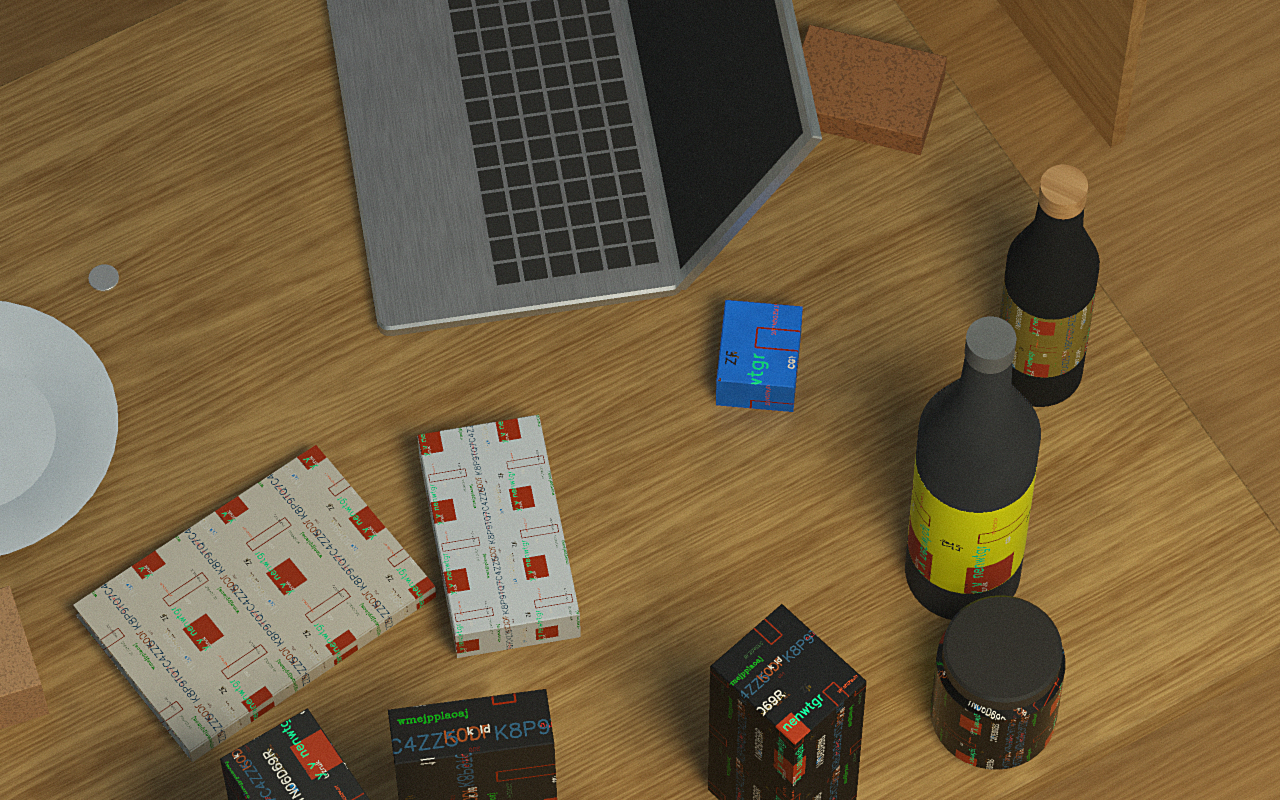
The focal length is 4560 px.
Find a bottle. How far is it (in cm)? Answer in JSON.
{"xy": [1051, 291], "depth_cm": 292.4}
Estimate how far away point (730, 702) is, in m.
2.771
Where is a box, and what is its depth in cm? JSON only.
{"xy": [498, 536], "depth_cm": 296.5}
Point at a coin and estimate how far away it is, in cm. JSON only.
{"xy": [103, 278], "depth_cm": 310.0}
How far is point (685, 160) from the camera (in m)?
3.090
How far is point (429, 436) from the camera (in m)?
3.002
